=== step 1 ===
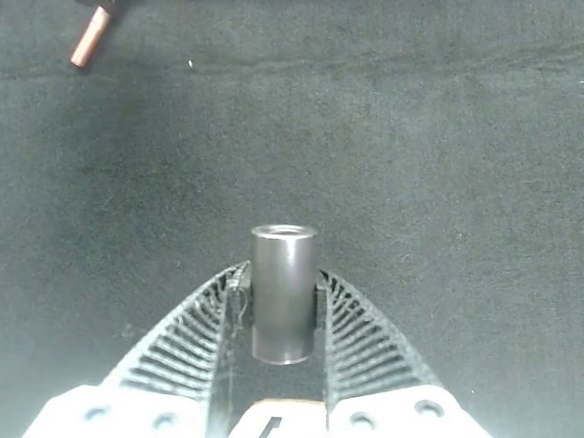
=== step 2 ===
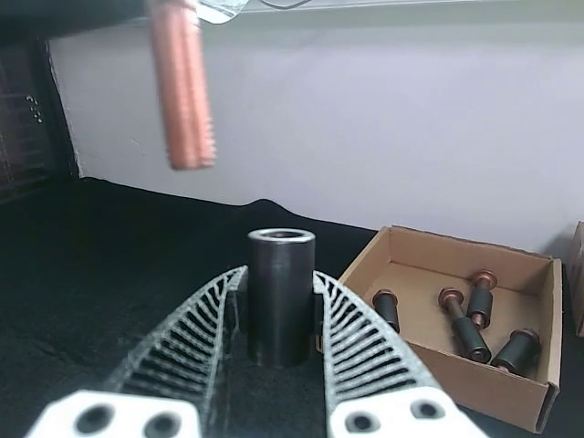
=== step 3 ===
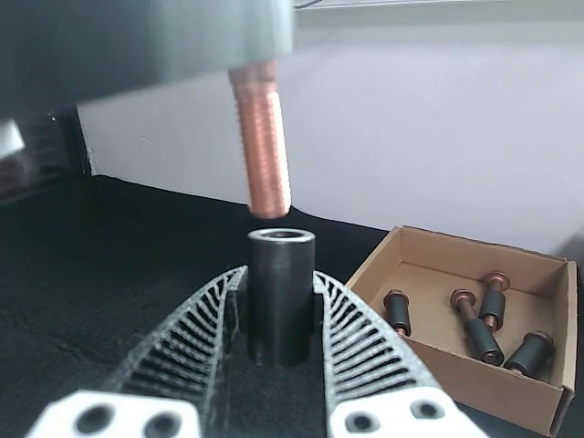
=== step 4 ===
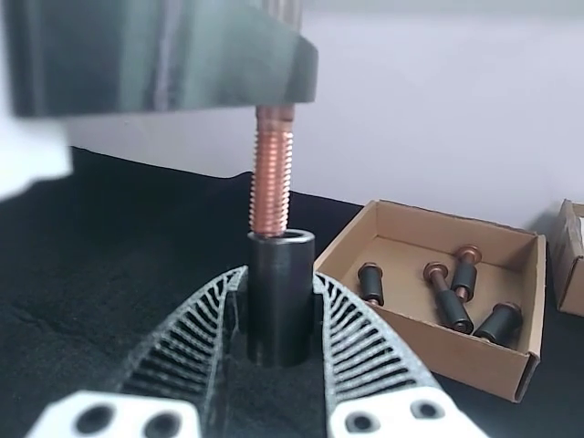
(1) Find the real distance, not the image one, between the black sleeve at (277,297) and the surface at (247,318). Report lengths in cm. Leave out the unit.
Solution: 1.2
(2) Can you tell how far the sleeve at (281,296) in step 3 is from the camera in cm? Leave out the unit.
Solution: 11.9
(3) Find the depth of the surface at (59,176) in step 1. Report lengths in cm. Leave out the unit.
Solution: 28.2
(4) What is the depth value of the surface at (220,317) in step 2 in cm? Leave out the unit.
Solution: 10.7
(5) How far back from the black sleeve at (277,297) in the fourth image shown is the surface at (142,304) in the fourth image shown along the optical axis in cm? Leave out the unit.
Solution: 21.7
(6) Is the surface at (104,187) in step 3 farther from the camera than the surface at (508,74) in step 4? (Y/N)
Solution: Y
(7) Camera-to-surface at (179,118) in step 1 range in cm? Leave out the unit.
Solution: 28.0
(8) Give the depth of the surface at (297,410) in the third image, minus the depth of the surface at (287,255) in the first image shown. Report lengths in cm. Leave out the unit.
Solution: 15.1
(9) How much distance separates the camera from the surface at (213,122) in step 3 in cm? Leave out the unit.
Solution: 57.1
